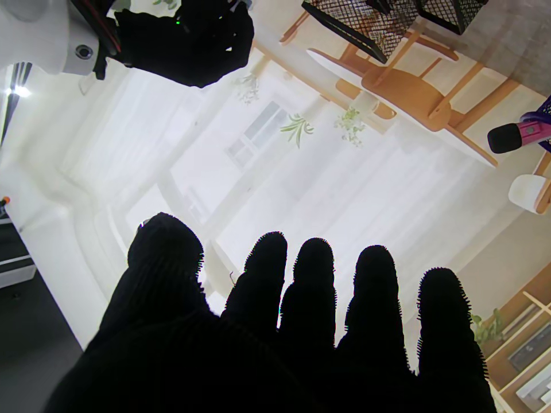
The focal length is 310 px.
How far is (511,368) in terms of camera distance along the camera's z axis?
0.37 metres

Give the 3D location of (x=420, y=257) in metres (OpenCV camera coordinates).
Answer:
(0.214, 0.075, 0.444)

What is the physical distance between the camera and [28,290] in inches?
113.13

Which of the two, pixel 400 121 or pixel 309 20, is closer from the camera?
pixel 400 121

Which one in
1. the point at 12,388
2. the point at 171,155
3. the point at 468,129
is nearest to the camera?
the point at 468,129

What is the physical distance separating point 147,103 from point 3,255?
9.795 feet

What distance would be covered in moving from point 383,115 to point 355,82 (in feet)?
0.32

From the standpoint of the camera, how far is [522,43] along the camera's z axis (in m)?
0.32

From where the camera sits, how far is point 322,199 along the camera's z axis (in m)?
0.54

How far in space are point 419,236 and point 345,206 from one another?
0.12 m

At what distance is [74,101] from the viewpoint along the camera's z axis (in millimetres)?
997

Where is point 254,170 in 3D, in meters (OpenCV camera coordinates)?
(-0.040, -0.072, 0.636)

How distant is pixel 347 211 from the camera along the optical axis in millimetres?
512

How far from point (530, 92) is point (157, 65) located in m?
0.48

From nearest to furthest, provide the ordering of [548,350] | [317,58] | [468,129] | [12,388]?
[548,350], [468,129], [317,58], [12,388]

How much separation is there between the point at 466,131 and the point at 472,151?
1.28 inches

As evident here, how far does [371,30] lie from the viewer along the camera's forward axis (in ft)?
0.99

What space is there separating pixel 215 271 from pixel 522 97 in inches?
23.09

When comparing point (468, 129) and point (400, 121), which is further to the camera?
point (400, 121)

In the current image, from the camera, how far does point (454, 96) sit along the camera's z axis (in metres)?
0.46

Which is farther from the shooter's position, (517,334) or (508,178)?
(508,178)

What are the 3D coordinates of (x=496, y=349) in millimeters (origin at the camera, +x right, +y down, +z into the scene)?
(289, 187, 381)

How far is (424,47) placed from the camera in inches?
19.77
